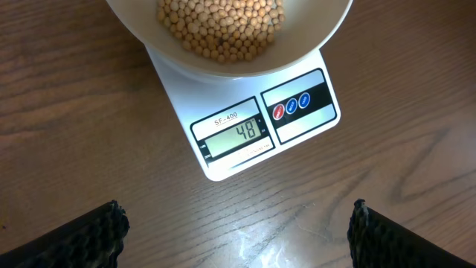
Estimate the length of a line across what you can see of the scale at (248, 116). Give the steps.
Physical span ≈ 15.0 cm
Edge pixels: (177, 117), (319, 52)
Span in the image = √((319 - 177)² + (117 - 52)²) = 156 px
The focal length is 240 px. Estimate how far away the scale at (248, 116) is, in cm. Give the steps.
Depth = focal length × physical span / span in the image = 240 × 15.0 / 156 = 23.1 cm
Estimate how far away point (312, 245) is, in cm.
26.5
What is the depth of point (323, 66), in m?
0.239
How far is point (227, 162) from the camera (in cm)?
23.3
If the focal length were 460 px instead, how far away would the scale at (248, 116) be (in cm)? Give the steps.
Depth = focal length × physical span / span in the image = 460 × 15.0 / 156 = 44.2 cm
